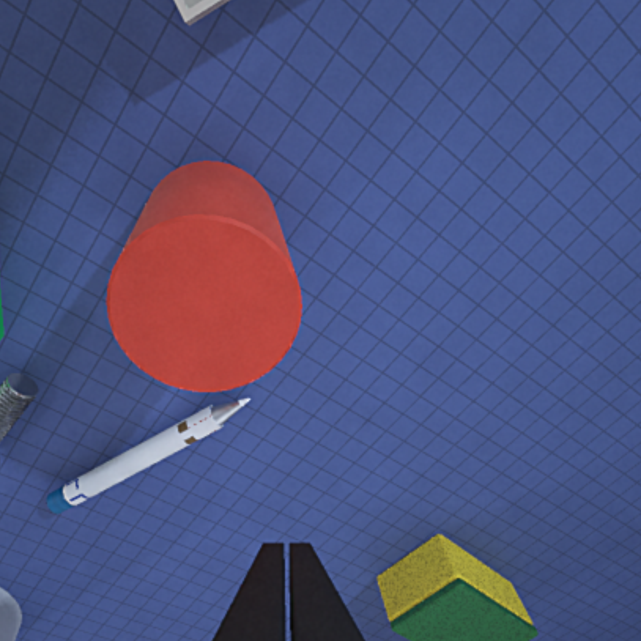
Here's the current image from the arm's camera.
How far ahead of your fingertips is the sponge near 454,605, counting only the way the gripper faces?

It's 13.5 cm.

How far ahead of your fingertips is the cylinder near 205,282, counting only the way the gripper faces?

It's 5.9 cm.

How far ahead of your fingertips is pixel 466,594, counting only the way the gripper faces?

It's 13.4 cm.

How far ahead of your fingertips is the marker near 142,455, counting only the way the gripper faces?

It's 13.8 cm.

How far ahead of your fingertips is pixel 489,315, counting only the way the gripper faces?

It's 16.1 cm.

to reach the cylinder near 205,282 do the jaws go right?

No

